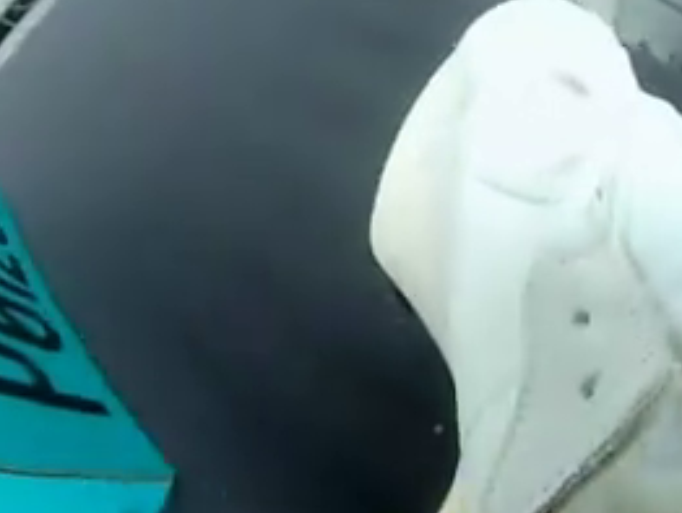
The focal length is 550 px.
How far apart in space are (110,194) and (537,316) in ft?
1.29

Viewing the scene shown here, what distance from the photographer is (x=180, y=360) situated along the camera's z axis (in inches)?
13.43

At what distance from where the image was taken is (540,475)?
9.9cm

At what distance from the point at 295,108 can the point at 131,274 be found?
166 millimetres

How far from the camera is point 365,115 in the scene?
14.31 inches

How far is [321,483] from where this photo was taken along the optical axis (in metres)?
0.28

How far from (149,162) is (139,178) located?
0.047 feet

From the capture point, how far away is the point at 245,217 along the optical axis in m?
0.36

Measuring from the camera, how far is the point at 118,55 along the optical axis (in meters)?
0.50

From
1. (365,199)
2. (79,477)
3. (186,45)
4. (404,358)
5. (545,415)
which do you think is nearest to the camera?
(545,415)

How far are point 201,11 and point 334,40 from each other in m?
0.17

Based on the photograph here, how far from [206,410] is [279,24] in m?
0.30

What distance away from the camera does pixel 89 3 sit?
1.924ft

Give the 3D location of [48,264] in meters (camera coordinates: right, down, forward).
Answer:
(-0.254, 0.000, 0.423)

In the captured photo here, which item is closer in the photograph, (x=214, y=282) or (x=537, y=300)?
(x=537, y=300)

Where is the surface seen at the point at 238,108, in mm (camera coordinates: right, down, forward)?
(-83, -112, 408)

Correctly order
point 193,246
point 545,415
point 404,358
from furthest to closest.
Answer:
point 193,246 → point 404,358 → point 545,415

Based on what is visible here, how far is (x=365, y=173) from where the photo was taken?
34.6 centimetres

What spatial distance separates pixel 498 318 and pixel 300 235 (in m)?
0.23

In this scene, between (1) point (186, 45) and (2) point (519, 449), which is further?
(1) point (186, 45)

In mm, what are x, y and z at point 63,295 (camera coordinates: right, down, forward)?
(-226, 24, 402)

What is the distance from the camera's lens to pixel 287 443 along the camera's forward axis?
0.976ft

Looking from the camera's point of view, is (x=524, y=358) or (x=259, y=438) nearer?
(x=524, y=358)
